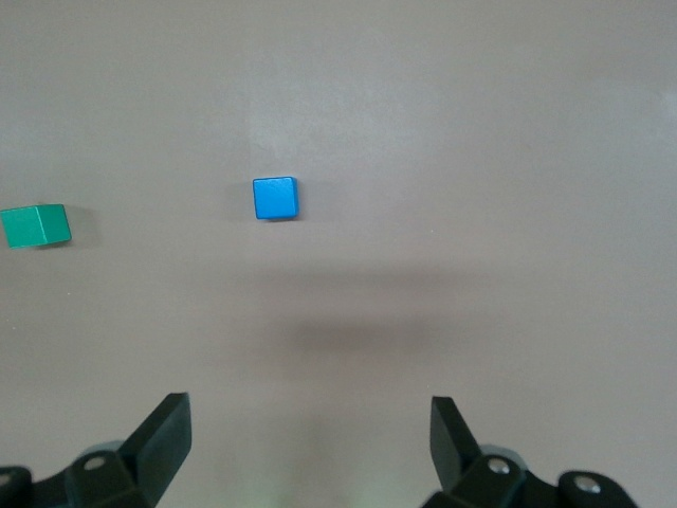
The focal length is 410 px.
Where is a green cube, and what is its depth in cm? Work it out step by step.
Location: (35, 225)
Edge pixels: (33, 205), (38, 245)
Apparent size = √((38 - 33)² + (245 - 205)²) = 40 px
Physical size ≈ 5.0 cm
Depth = focal length × physical size / apparent size = 410 × 5.0 / 40 = 51.2 cm
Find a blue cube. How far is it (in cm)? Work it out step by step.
Location: (275, 197)
Edge pixels: (253, 200), (298, 197)
Apparent size = √((298 - 253)² + (200 - 197)²) = 45 px
Physical size ≈ 5.6 cm
Depth = focal length × physical size / apparent size = 410 × 5.6 / 45 = 51.0 cm
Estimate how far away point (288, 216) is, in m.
0.52
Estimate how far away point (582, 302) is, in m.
0.58
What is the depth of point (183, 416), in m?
0.14
